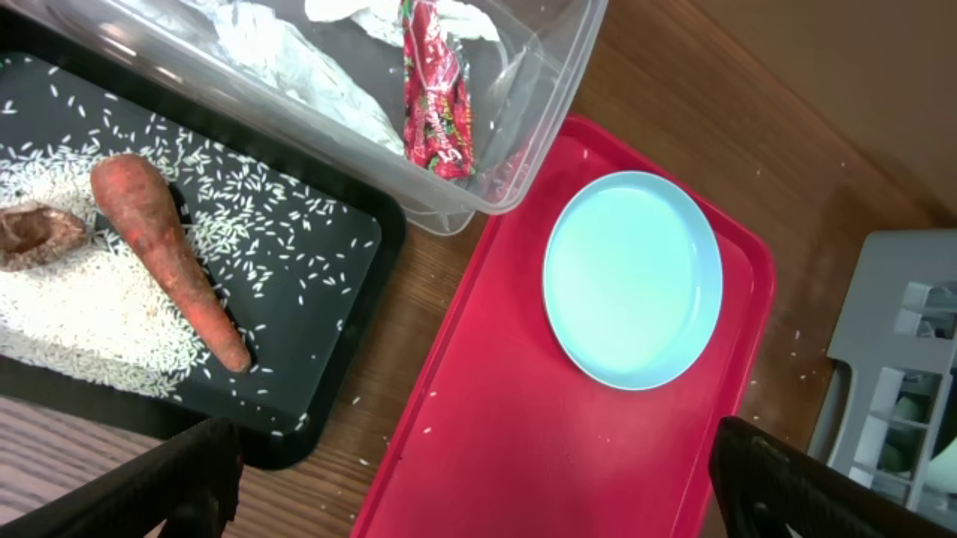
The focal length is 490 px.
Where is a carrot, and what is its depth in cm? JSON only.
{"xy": [130, 192], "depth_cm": 27.1}
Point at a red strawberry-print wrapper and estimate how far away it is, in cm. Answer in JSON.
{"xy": [437, 135], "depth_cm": 35.7}
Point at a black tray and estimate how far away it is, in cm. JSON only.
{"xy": [307, 351], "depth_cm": 33.4}
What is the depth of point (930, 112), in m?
0.51
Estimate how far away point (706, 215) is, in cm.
45.8
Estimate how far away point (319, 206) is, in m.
0.34
